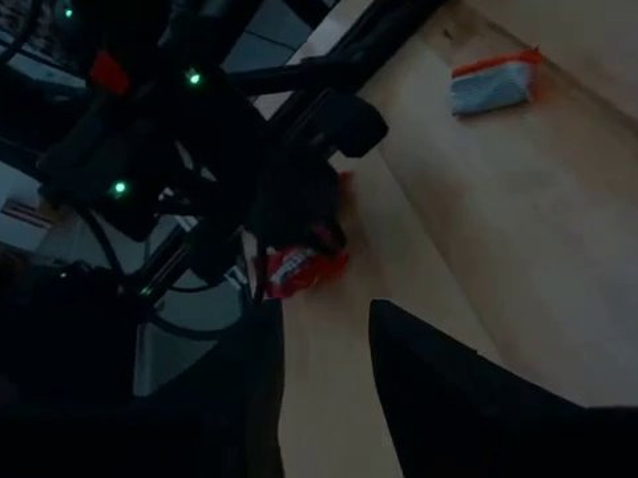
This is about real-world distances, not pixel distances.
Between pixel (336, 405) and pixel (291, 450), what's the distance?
About 0.058 m, straight-line.
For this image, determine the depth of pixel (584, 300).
About 0.245 m from the camera.
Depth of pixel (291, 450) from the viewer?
The depth is 0.345 m.
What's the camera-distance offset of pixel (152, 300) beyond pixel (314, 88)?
0.175 m more distance.
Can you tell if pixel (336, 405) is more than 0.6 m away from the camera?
no
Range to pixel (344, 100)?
0.347 m from the camera.
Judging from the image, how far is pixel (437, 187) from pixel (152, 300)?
Somewhere around 0.465 m.
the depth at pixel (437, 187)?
The camera is 0.343 m from pixel (437, 187).
